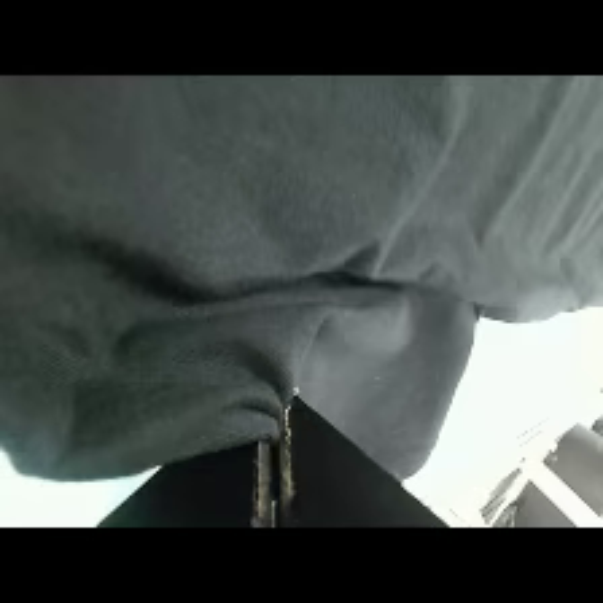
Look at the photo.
Input: What depth would a depth sensor at the camera report for point (x=558, y=458), in meters?
Output: 0.652
Input: Can you tell if point (x=537, y=448) is more than 0.83m away from the camera? True or false?
Output: false
Input: How far away from the viewer does point (x=528, y=499) sit, in meters?
Output: 0.682
